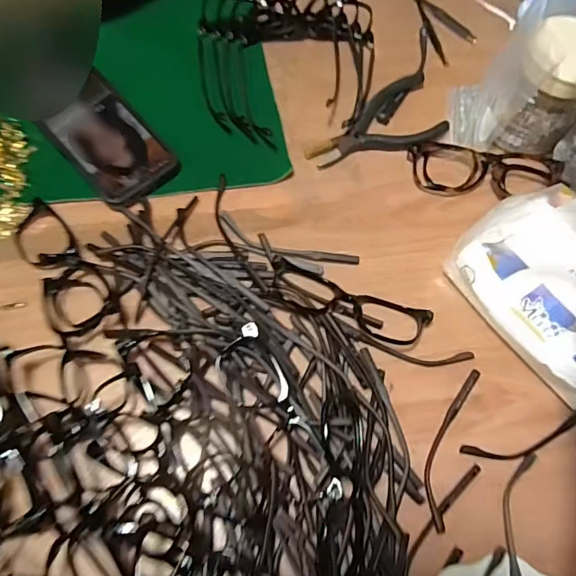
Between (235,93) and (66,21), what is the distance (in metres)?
0.226

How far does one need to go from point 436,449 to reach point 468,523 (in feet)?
0.186

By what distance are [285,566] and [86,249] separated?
305 millimetres

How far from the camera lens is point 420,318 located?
0.396m

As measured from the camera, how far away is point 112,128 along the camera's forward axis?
440 millimetres

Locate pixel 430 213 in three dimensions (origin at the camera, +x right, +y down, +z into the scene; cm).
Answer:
(13.1, -6.5, 45.5)

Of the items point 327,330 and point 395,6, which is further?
point 395,6

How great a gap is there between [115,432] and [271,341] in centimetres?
14.1

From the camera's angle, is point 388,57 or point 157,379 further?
point 388,57

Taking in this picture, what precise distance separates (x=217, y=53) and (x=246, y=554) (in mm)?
481

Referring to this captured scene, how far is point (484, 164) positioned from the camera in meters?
0.468

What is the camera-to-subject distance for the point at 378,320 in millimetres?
402

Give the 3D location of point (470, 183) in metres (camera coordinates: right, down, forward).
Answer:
(0.169, -0.094, 0.464)

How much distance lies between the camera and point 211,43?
1.708 feet

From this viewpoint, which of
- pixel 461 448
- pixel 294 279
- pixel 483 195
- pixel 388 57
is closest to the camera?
pixel 461 448

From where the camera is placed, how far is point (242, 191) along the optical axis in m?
0.450

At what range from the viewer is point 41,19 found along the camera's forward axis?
1.732 feet

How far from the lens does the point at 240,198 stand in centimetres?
44.6

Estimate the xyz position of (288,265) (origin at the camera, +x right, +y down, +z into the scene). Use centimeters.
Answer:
(-0.1, -1.6, 40.3)

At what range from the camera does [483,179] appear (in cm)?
47.0

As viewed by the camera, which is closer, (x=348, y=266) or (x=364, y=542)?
(x=364, y=542)

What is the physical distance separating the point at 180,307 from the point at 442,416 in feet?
0.762

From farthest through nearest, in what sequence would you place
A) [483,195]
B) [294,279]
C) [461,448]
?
1. [483,195]
2. [294,279]
3. [461,448]
